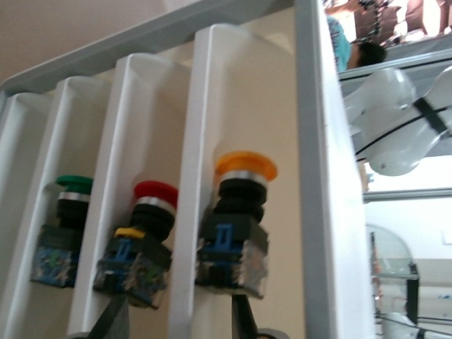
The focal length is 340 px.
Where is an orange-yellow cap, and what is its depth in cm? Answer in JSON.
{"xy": [252, 161], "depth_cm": 19.3}
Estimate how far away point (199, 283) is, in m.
0.170
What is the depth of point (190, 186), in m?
0.178
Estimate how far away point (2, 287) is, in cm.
26.3
